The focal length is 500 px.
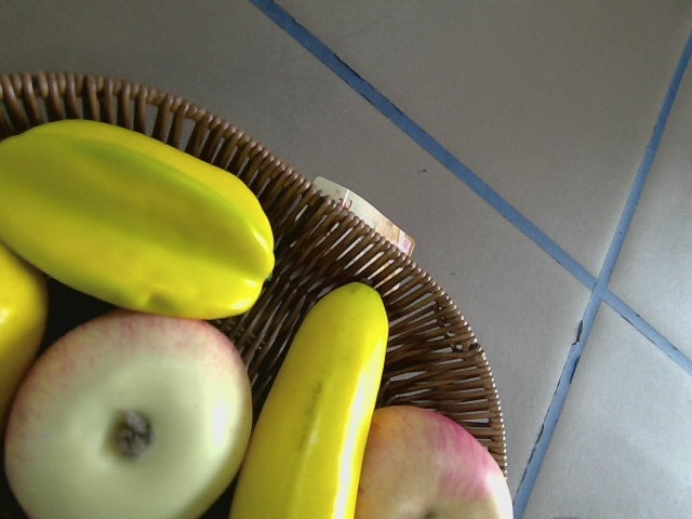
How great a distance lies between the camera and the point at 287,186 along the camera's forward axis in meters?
0.22

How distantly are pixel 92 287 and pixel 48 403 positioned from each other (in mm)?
37

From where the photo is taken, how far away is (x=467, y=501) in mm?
192

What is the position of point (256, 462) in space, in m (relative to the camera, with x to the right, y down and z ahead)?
(-0.030, 0.068, 0.167)

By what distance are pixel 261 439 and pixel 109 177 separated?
101 mm

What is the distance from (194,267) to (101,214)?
0.03 metres

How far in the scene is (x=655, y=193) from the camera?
39.1cm

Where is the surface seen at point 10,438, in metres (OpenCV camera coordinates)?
(-0.099, 0.053, 0.146)

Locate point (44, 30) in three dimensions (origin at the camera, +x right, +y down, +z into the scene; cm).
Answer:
(-13.7, -10.3, 22.5)

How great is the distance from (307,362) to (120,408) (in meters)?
0.07

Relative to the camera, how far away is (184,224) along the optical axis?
171 millimetres

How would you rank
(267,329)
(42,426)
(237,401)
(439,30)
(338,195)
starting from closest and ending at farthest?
(42,426), (237,401), (267,329), (338,195), (439,30)

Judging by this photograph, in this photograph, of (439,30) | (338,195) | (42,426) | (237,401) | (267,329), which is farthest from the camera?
(439,30)

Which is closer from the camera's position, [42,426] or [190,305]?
[42,426]

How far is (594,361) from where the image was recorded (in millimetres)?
342

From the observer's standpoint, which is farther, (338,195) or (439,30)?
(439,30)

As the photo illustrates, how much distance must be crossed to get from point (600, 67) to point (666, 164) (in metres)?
0.10

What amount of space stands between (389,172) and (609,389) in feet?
0.71

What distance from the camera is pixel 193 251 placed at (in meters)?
0.17

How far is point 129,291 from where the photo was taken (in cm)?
16.4

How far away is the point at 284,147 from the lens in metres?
0.27

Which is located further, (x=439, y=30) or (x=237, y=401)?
(x=439, y=30)

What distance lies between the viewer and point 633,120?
390 mm
